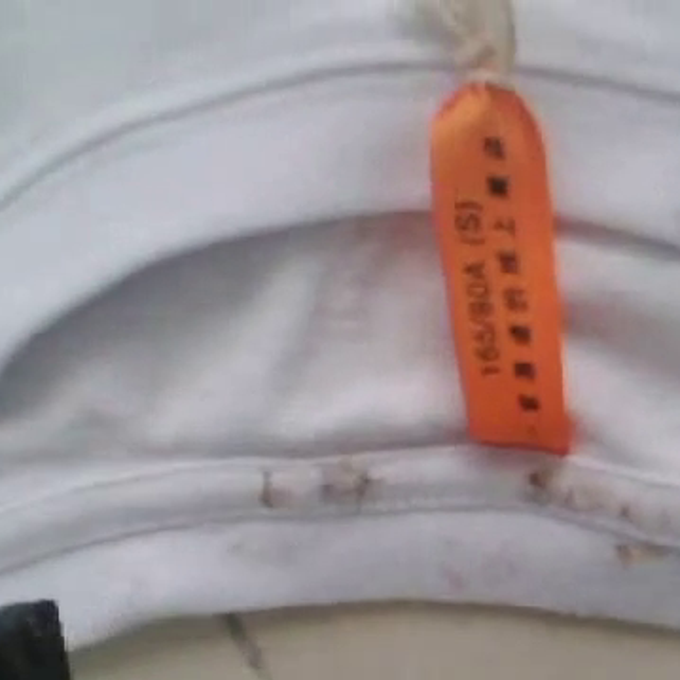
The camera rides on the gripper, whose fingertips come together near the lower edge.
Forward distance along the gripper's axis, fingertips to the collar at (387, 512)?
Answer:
0.026 m
